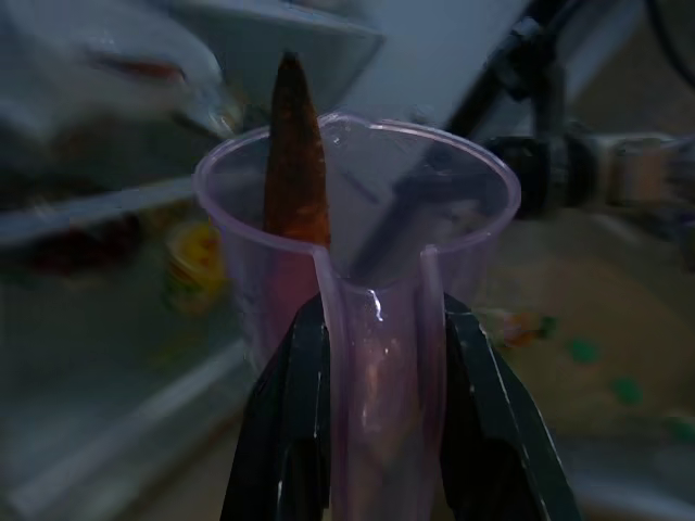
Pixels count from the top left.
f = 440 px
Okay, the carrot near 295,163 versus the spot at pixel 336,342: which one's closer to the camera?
spot at pixel 336,342
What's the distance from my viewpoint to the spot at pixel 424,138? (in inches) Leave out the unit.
6.2
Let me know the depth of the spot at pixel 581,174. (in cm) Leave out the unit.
29.8
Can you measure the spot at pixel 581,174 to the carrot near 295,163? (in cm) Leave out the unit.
24.4
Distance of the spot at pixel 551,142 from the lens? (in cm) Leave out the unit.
29.8
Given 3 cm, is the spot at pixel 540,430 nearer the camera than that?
No.
